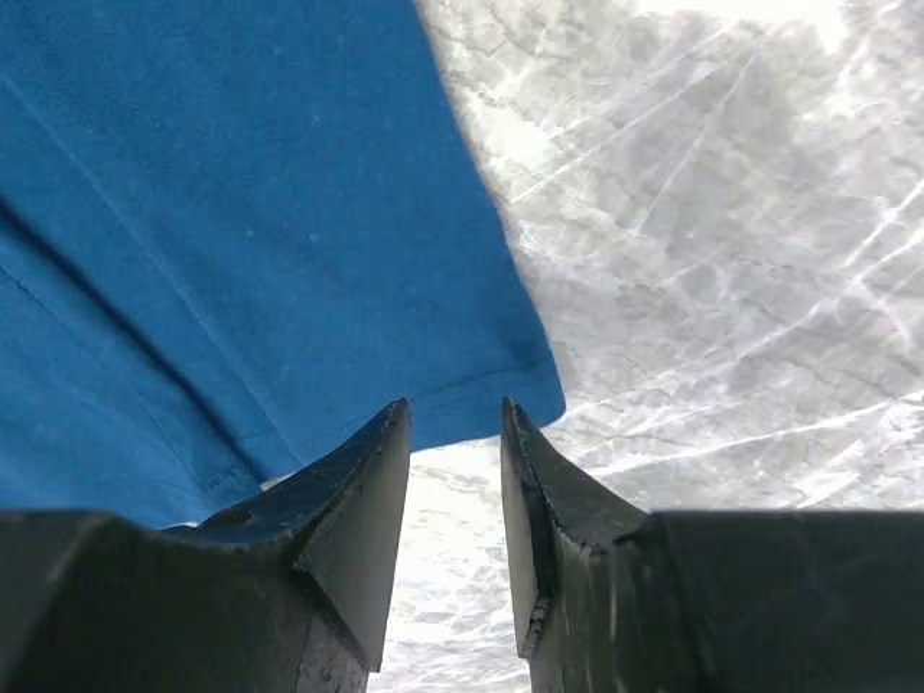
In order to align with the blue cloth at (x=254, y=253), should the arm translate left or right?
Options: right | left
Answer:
left
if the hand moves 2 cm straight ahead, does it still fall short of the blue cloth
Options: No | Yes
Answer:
Yes
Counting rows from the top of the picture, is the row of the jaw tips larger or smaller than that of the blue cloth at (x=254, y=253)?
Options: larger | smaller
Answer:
larger
